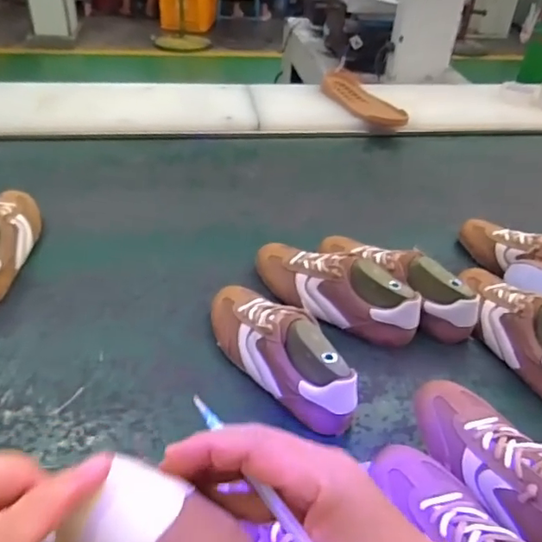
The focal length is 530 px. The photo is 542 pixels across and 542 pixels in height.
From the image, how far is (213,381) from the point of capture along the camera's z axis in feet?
2.20

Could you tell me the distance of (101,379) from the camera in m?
0.66

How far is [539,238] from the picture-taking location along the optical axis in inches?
33.71

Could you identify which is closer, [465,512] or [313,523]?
[313,523]

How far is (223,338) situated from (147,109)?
77.9cm

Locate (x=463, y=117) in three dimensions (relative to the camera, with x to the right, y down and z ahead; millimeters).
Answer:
(502, -399, 1387)

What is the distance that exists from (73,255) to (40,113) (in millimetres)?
547

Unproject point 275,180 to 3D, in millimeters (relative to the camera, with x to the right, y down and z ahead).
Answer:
(10, -195, 1150)

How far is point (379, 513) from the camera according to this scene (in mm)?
251

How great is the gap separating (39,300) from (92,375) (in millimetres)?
179

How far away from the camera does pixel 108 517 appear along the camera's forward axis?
0.706 ft

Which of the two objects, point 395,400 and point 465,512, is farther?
point 395,400

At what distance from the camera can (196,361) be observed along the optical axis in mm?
691

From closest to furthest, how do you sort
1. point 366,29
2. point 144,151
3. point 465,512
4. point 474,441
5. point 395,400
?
point 465,512 < point 474,441 < point 395,400 < point 144,151 < point 366,29

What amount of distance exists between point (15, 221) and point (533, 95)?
1286 mm

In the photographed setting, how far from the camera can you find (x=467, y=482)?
1.599 feet

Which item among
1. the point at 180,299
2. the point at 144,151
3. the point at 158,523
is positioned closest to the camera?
the point at 158,523

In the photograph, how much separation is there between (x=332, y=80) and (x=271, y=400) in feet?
3.15

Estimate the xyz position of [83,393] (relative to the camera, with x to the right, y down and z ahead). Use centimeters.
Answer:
(-22.5, 14.6, 63.7)

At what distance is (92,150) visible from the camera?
3.852ft

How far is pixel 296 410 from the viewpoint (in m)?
0.62

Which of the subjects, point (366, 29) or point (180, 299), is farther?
point (366, 29)

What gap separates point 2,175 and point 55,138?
191mm
